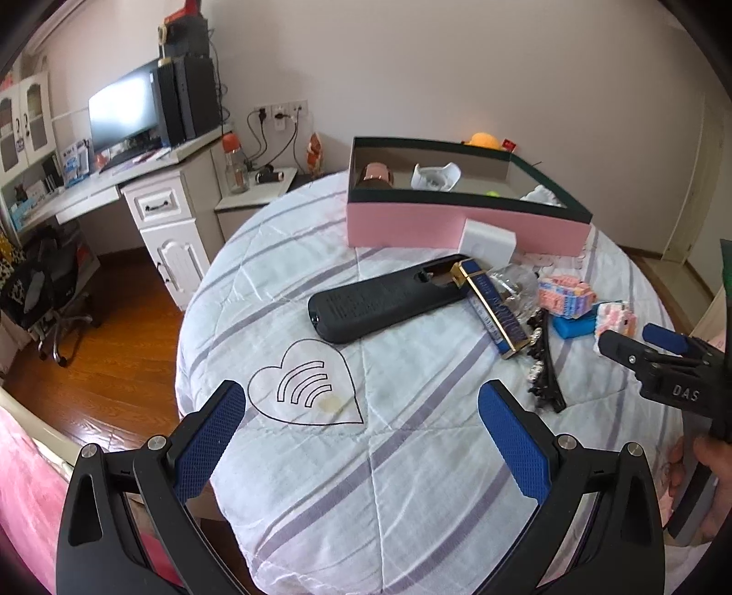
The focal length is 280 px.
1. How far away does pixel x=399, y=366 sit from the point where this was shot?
Estimated at 16.8 centimeters.
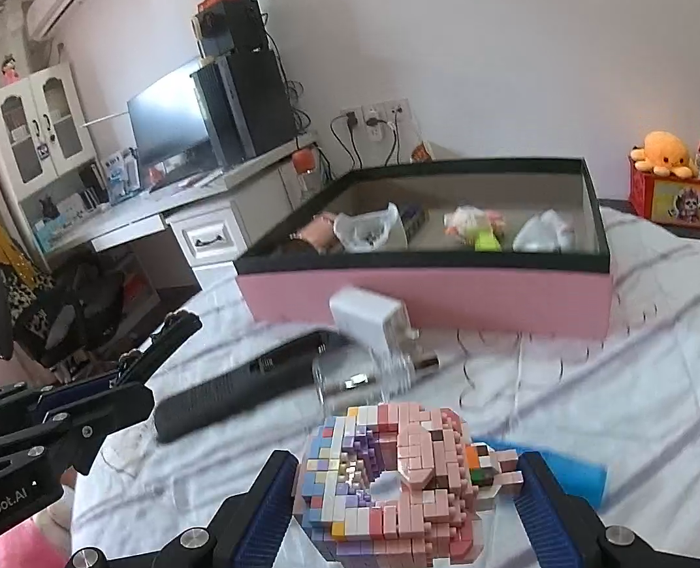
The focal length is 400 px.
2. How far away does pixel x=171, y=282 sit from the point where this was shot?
Estimated at 231.3 centimeters.
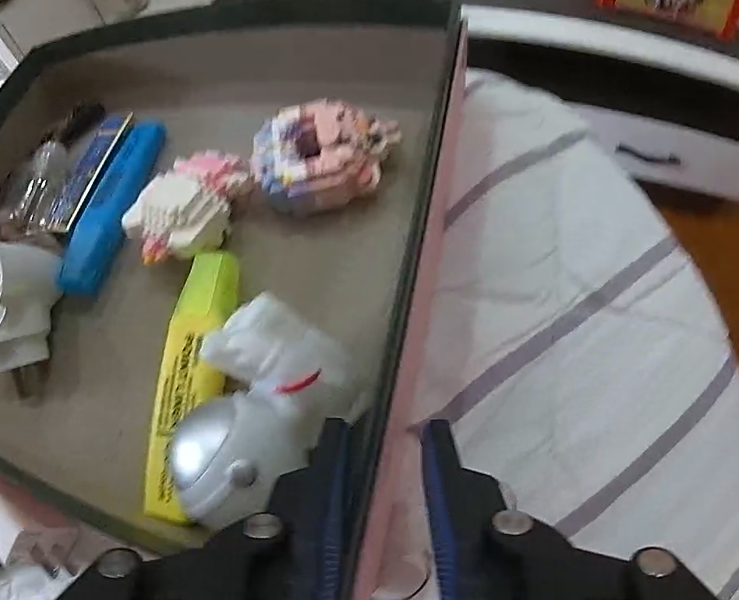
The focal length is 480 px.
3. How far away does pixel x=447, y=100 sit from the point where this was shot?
Estimated at 15.7 centimeters.
